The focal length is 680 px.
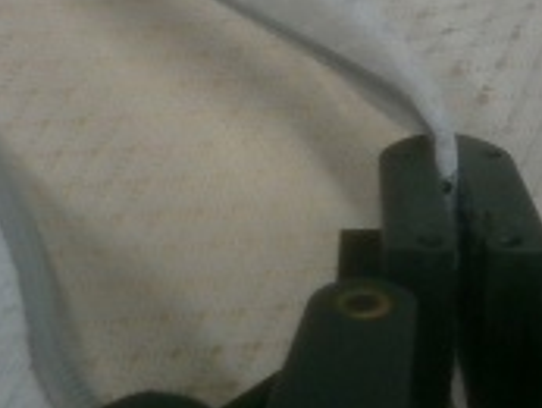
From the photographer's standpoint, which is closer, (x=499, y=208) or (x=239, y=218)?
(x=499, y=208)

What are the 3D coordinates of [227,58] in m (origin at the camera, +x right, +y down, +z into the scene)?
(-0.008, -0.028, 0.130)

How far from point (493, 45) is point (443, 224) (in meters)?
0.075

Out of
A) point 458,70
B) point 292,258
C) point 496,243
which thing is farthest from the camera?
point 458,70

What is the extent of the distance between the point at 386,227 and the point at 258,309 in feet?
0.122

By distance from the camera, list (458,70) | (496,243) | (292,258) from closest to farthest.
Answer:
(496,243), (292,258), (458,70)

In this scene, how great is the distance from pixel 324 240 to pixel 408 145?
0.079ft

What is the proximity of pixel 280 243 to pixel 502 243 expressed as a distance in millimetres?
49

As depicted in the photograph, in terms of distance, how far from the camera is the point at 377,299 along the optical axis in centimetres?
7.1

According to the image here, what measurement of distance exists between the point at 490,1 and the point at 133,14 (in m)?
0.075

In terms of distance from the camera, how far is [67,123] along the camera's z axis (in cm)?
12.6

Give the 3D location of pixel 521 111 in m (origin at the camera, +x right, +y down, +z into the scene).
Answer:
(0.053, -0.019, 0.138)

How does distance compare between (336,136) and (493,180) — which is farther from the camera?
(336,136)

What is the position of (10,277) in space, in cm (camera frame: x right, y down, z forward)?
(-4.0, 1.1, 11.5)

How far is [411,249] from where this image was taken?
7.7 cm

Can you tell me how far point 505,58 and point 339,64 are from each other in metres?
0.044

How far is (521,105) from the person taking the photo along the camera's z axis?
0.453ft

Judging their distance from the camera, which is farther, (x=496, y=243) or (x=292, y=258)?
(x=292, y=258)

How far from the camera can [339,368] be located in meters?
0.062

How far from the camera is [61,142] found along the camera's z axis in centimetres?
12.4

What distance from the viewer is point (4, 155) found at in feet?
0.404

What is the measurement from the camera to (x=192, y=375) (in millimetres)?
109

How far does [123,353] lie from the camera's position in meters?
0.113
